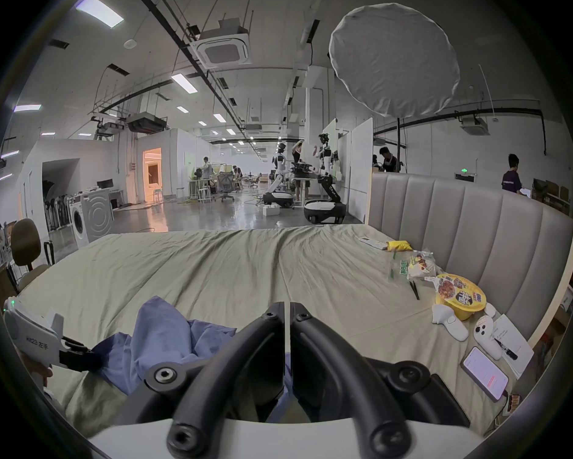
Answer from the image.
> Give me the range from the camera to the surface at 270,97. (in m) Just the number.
6.1
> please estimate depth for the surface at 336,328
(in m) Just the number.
0.3
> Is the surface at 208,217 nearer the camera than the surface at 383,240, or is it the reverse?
surface at 383,240
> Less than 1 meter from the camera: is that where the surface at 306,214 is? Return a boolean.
false
